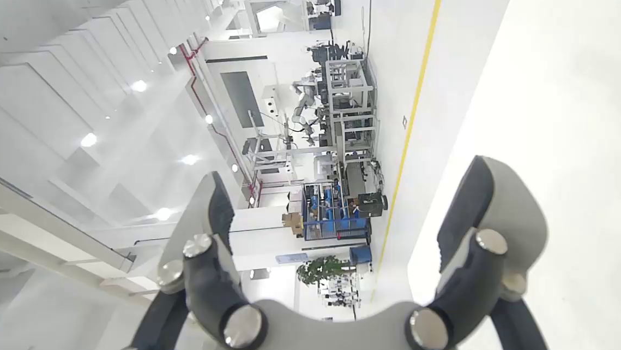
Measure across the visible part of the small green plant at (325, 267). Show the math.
Physical size ~ 112.6 cm
Edge pixels: (298, 280), (341, 260)
Size in pixels = sqrt((341 - 298)**2 + (280 - 260)**2) = 47 px
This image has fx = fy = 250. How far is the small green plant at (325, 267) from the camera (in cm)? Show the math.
Depth = focal length * physical size / size in pixels = 250 * 112.6 / 47 = 598.9 cm
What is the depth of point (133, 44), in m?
3.735
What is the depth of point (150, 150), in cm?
482.4
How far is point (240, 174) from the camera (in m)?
7.223
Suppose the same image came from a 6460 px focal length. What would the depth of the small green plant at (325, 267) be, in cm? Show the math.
Depth = focal length * physical size / size in pixels = 6460 * 112.6 / 47 = 15476.5 cm
